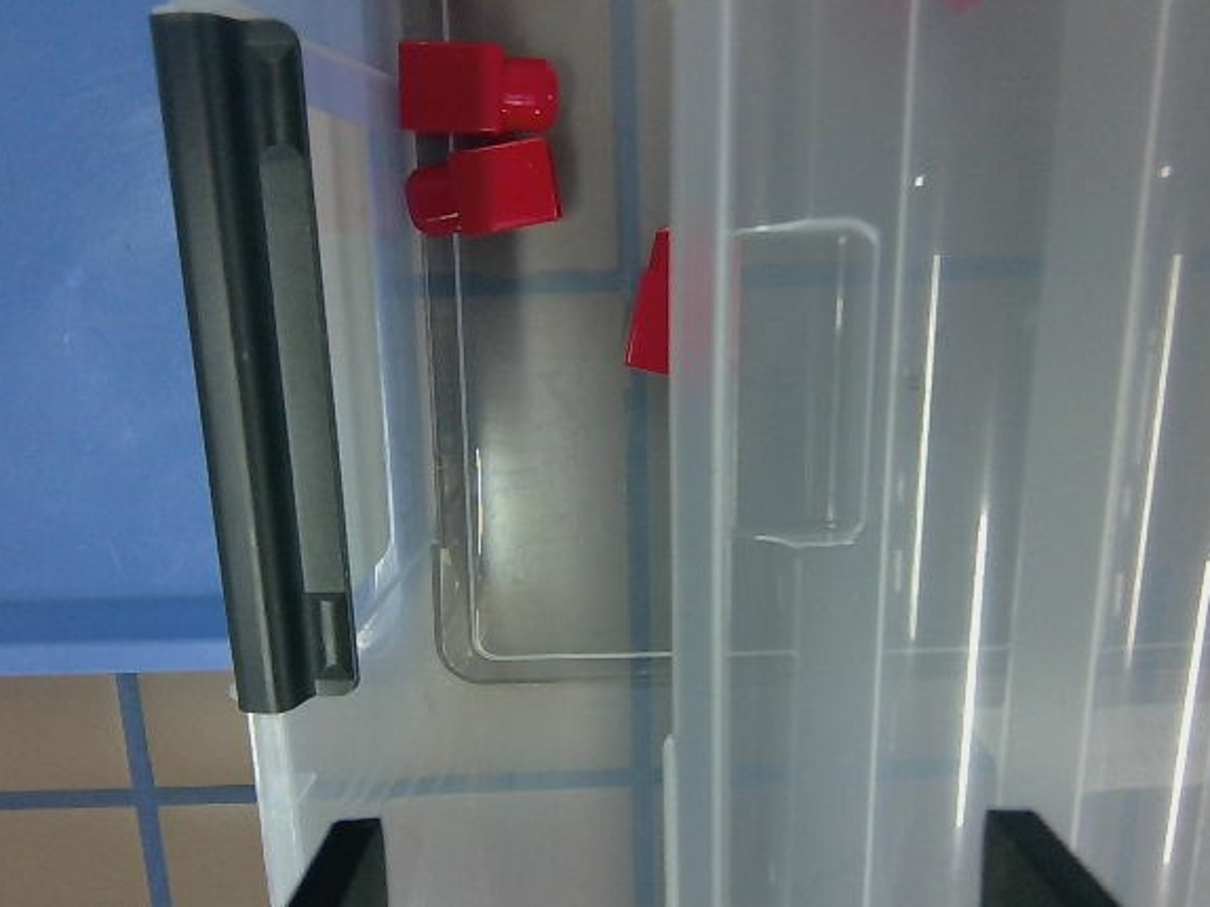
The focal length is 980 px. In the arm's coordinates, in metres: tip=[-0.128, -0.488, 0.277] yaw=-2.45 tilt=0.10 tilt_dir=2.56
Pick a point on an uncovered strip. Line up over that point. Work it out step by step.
Uncovered strip: at (555, 481)
Spot straight below the gripper: (615, 484)
Gap right in the image ≈ -0.026 m
Gap up in the image ≈ 0.002 m
Image right, in the arm's axes = (cos(yaw), sin(yaw)) = (cos(-2.45), sin(-2.45)) = (-0.770, -0.638)
Image up, in the arm's axes = (-sin(yaw), cos(yaw)) = (0.638, -0.770)
Move = gap right · image right + gap up · image up = -0.026 · (-0.770, -0.638) + 0.002 · (0.638, -0.770) = (0.021, 0.015) m
New position = tip + move = (-0.128, -0.488) + (0.021, 0.015) = (-0.107, -0.473) m
Length of the move = √(0.021² + 0.015²) = 0.026 m
Lined up before moving (within 0.02 m)? 0.026 ≥ 0.02, so no
